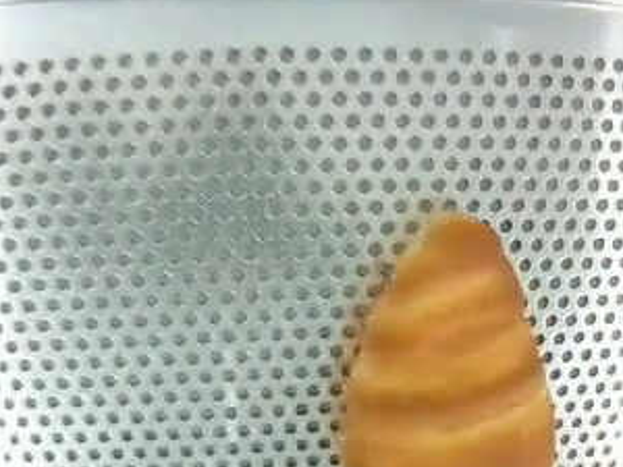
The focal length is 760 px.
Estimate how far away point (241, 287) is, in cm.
24.3
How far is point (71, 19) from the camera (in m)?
0.214
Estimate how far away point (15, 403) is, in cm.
25.0
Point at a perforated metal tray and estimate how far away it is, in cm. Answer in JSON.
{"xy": [59, 237], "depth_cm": 23.7}
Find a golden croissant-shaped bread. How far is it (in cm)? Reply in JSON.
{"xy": [451, 416], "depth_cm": 21.5}
